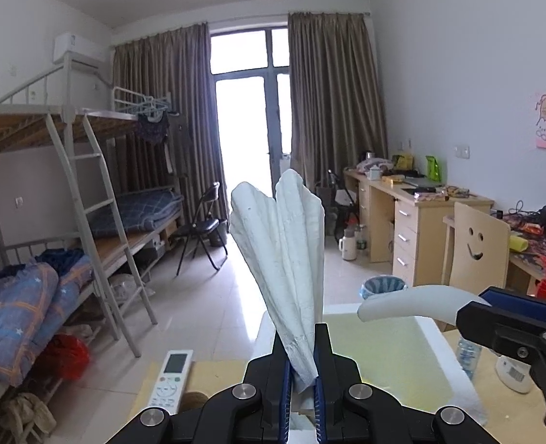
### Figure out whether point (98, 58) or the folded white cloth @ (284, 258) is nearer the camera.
the folded white cloth @ (284, 258)

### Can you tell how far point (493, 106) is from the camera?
1.35 m

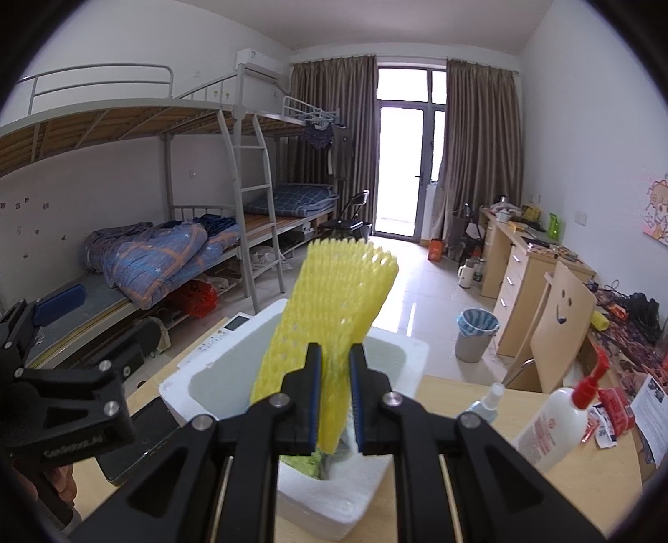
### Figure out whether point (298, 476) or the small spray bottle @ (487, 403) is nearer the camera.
point (298, 476)

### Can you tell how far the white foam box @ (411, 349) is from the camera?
0.22 m

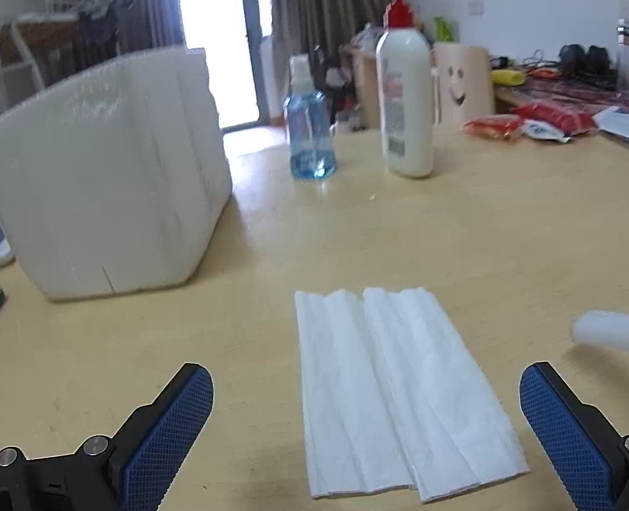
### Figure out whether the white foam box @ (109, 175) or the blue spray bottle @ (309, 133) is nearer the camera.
the white foam box

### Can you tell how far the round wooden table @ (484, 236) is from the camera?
0.26 m

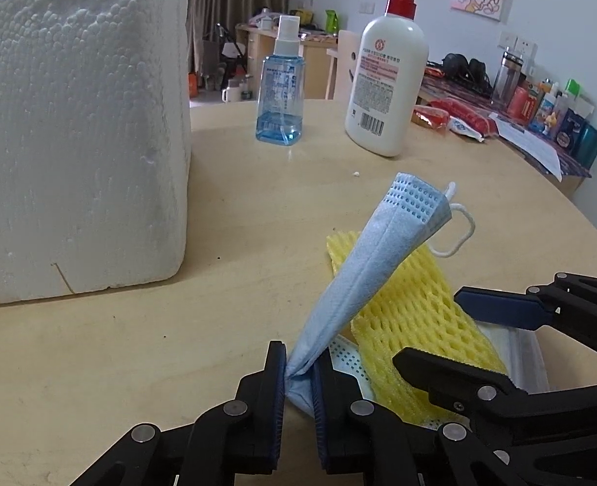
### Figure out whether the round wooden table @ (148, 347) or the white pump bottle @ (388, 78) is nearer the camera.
the round wooden table

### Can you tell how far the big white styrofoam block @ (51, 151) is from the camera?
0.08 m

